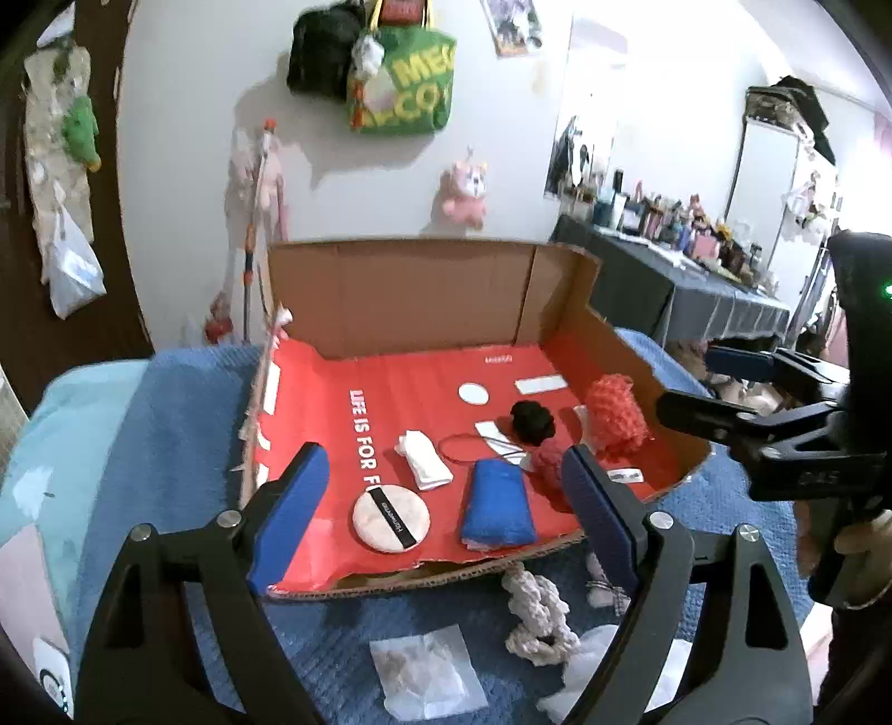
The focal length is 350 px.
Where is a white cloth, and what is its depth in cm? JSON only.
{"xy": [432, 474], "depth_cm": 24.7}
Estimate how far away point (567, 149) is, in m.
1.128
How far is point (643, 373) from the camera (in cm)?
30.6
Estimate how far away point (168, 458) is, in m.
0.227
